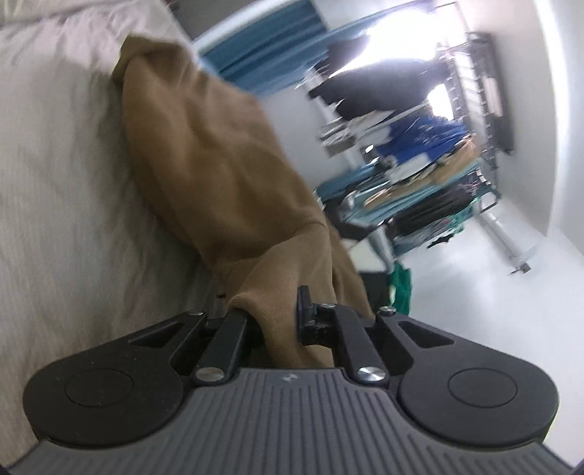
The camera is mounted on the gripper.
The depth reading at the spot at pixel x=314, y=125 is 2.52 meters.
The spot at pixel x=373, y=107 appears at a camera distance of 1.47 meters.
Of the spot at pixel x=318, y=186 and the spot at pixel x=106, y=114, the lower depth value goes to the spot at pixel x=106, y=114.
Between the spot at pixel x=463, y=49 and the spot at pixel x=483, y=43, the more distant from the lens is the spot at pixel x=463, y=49.
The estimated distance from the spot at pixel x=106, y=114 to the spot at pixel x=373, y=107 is 1.50 meters.
